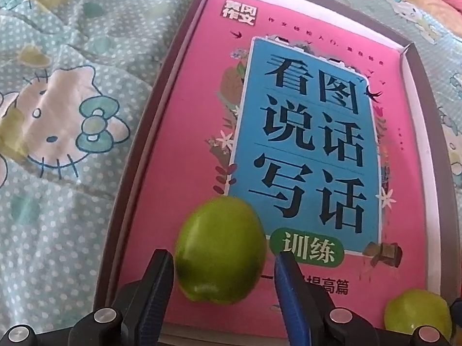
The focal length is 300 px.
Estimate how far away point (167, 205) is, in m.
0.164
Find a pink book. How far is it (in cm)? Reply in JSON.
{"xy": [285, 103], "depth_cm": 21.0}
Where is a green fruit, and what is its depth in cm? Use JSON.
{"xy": [220, 244], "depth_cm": 12.7}
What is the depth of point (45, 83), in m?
0.177
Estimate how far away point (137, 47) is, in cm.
19.8
